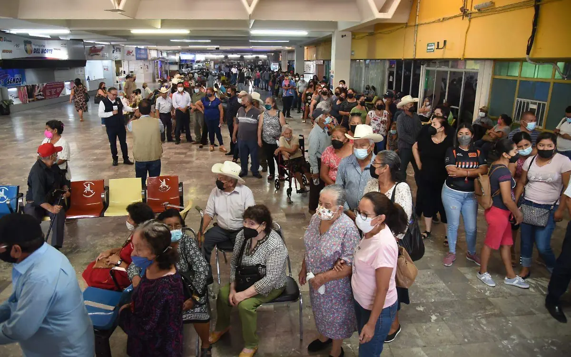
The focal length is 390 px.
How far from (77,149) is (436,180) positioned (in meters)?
9.19

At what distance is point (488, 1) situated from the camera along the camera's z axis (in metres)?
7.79

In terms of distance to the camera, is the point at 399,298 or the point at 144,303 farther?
the point at 399,298

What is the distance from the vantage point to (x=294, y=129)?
13.3 metres

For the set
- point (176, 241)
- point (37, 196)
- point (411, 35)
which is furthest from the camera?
point (411, 35)

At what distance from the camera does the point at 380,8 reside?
10.1m

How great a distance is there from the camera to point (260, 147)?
771 centimetres

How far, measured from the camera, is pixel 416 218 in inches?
136

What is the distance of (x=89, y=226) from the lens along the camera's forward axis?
572cm

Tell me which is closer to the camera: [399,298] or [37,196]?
[399,298]

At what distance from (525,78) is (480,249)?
4376 mm

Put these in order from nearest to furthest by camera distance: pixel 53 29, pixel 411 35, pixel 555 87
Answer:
pixel 555 87
pixel 411 35
pixel 53 29

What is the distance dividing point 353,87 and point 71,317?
1833 cm

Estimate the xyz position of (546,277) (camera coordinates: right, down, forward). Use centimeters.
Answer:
(289, 109, 437)

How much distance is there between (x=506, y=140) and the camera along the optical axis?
3.95m

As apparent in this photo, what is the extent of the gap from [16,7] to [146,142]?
22.8 ft

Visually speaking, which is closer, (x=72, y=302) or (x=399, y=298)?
(x=72, y=302)

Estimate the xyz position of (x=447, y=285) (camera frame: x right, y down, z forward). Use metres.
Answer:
(1.73, 1.14, 4.21)

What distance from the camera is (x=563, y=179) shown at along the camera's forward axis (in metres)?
3.99

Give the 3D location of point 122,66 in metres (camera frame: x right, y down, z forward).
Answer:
(-13.31, -9.17, 32.22)

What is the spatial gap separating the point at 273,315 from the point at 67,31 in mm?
16149

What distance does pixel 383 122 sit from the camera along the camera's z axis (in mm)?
8398

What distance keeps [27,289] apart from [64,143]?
14.2 ft
